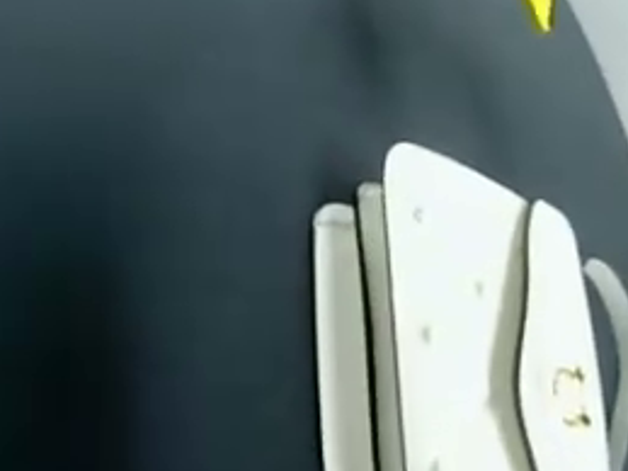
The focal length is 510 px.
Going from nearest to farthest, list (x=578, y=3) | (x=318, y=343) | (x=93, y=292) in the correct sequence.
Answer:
(x=93, y=292), (x=318, y=343), (x=578, y=3)

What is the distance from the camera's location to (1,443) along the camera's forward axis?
0.478ft

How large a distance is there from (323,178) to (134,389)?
133 millimetres

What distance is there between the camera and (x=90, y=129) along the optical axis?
21.2cm

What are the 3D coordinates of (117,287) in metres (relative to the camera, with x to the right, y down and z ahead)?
(-0.076, 0.017, 0.188)

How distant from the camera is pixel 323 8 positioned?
314mm

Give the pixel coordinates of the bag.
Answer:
(452,394)

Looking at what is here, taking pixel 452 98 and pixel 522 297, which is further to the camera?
pixel 452 98

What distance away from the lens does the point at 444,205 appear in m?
0.20

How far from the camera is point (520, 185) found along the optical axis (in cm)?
32.1

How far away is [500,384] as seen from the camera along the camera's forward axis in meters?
0.17

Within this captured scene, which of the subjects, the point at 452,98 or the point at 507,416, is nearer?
the point at 507,416

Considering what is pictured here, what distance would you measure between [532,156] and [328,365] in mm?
233

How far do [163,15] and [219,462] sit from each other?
0.749ft

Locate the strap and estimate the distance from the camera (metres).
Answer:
(626, 345), 0.306 metres

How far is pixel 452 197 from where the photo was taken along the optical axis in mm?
203

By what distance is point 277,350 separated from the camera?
20.5 centimetres

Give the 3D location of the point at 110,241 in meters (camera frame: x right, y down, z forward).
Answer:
(-0.081, -0.001, 0.195)

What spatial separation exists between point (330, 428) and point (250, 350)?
0.04 meters
